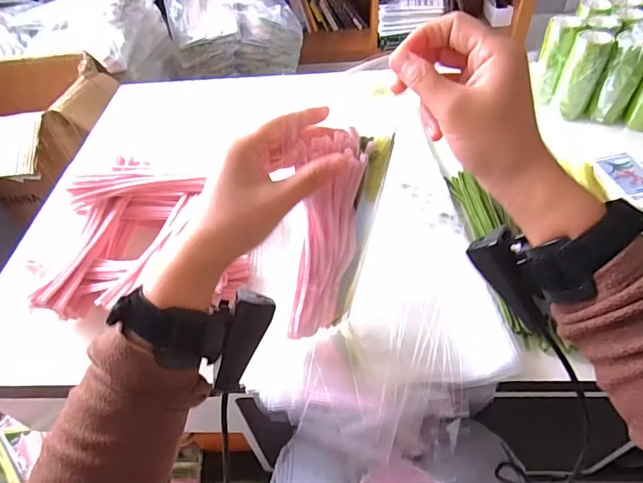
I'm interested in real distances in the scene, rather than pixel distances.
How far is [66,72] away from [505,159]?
5.415 ft

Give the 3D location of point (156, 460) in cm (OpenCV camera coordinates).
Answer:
(-10.5, 13.9, 27.9)

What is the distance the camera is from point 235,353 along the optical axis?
1.027 ft

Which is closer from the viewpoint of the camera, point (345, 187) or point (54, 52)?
point (345, 187)

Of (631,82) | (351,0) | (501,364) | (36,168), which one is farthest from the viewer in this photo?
(351,0)

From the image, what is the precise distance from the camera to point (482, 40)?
25.2cm

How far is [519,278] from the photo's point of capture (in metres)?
0.30

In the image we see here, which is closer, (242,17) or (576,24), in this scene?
(576,24)

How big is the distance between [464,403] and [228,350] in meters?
0.33

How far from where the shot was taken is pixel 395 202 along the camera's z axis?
2.330ft

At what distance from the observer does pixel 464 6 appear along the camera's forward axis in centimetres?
249.3

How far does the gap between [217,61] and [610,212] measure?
181.2 centimetres

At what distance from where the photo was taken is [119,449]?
0.26 m

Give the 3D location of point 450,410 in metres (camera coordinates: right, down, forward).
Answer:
(0.150, 0.197, 0.510)

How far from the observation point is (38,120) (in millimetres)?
1073

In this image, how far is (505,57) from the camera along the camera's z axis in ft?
0.80

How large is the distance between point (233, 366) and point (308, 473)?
1.138ft

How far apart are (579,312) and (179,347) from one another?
0.781ft

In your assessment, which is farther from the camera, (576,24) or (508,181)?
(576,24)

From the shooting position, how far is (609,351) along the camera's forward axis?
0.25 meters

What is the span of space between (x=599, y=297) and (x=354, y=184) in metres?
0.17

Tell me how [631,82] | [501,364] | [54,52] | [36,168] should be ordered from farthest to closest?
[54,52]
[36,168]
[631,82]
[501,364]

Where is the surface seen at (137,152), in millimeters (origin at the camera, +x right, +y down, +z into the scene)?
(-325, -158, 774)
